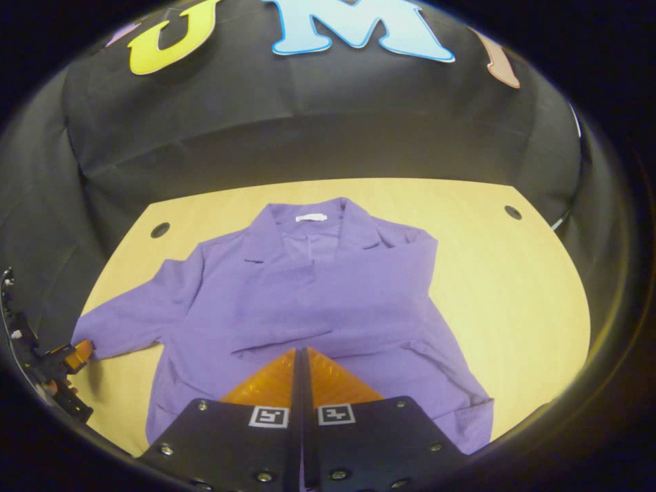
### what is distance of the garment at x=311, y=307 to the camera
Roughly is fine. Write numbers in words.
thirteen centimetres

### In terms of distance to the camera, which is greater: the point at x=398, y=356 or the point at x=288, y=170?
the point at x=288, y=170

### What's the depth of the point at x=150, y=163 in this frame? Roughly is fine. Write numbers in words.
twenty-one centimetres

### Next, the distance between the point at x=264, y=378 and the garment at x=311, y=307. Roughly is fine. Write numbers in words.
six centimetres

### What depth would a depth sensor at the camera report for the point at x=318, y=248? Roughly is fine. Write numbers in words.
eighteen centimetres

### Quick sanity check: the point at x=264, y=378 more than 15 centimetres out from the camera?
no

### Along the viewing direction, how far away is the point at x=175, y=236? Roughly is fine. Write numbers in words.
twenty centimetres

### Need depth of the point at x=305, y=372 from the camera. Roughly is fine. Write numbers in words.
nine centimetres

